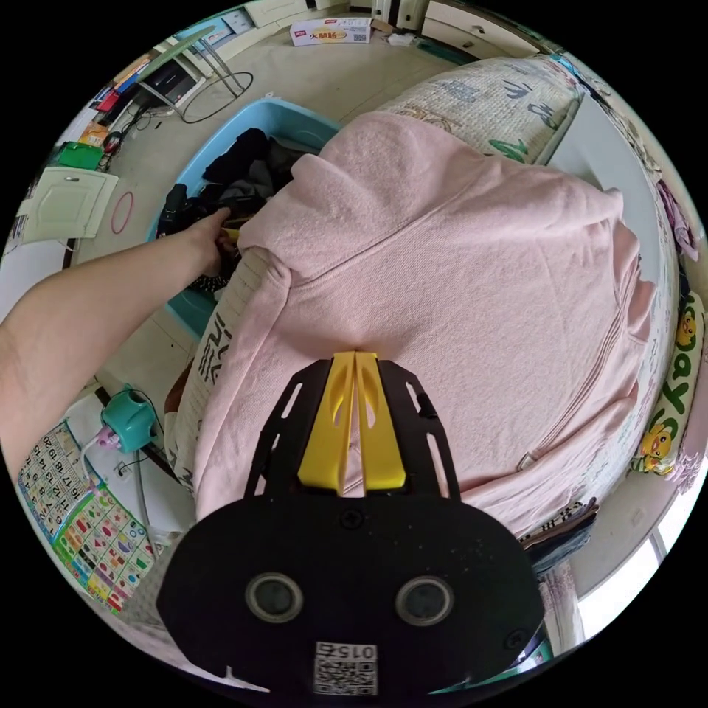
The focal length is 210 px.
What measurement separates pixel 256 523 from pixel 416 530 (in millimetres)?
43

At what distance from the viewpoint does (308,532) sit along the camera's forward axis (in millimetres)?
42

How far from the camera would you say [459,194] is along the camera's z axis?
6.05 inches

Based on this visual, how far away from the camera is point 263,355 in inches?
8.71

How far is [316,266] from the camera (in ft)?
0.601

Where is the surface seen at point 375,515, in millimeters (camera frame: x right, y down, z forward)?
(5, 41, 46)

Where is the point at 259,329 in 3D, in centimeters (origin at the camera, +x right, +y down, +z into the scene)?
(-10.6, -3.5, 21.2)

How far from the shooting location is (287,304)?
20.0cm

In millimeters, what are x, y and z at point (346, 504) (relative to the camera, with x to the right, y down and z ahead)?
(-2, 39, 48)

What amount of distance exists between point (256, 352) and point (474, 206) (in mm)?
282

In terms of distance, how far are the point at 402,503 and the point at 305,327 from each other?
18.5 cm

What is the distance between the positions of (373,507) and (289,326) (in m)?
0.193

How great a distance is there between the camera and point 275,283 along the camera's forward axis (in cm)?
19.5

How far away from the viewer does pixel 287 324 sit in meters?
0.209

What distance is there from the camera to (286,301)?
20.1 cm

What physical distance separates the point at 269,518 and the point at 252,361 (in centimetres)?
20.9

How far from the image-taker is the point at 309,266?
18.5cm
